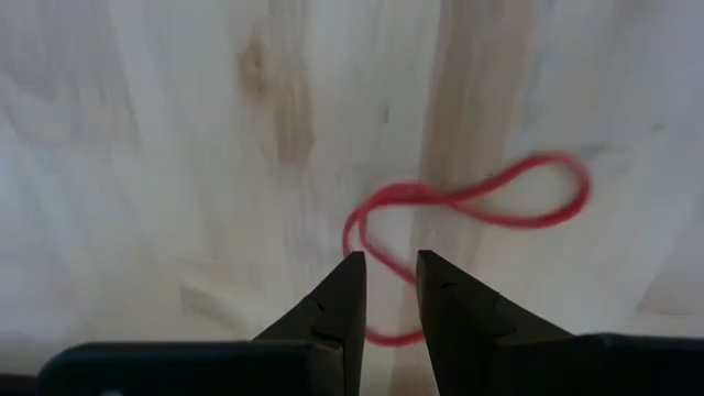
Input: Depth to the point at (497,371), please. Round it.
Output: approximately 6 cm
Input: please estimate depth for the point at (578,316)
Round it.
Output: approximately 15 cm
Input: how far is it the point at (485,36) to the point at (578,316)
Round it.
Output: approximately 13 cm
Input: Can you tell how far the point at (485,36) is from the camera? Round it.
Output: approximately 10 cm
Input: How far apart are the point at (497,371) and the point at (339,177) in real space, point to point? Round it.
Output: approximately 9 cm
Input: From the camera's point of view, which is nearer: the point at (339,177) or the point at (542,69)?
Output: the point at (542,69)
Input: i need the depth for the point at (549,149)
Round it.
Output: approximately 12 cm
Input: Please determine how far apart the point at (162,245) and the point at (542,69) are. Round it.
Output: approximately 16 cm
